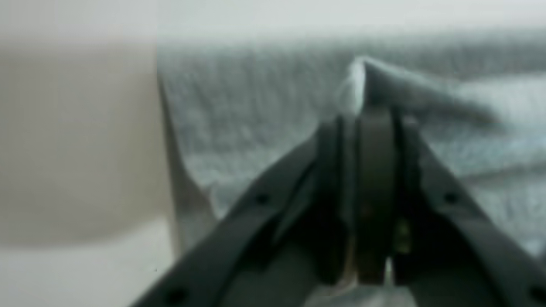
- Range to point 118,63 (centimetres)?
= 19
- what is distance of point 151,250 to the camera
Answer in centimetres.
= 20
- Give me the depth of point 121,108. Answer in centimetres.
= 19
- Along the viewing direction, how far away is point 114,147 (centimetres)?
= 20
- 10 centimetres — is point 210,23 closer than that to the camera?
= no
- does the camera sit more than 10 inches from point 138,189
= no
